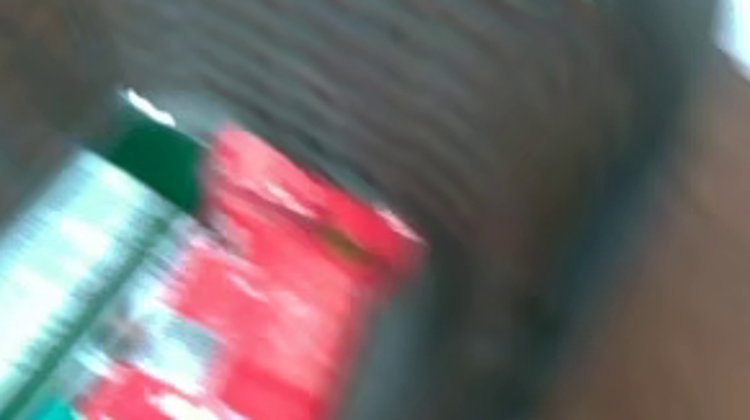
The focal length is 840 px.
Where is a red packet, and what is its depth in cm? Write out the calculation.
Position in the image: (222, 392)
Endpoints: (171, 279), (349, 367)
Span in pixels = √((349 - 171)² + (367 - 279)²) = 199 px
Physical span ≈ 10.2 cm
Depth = focal length × physical span / span in pixels = 840 × 10.2 / 199 = 43.1 cm
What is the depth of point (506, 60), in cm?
33.8
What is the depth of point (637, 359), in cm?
47.7
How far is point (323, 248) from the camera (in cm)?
44.3
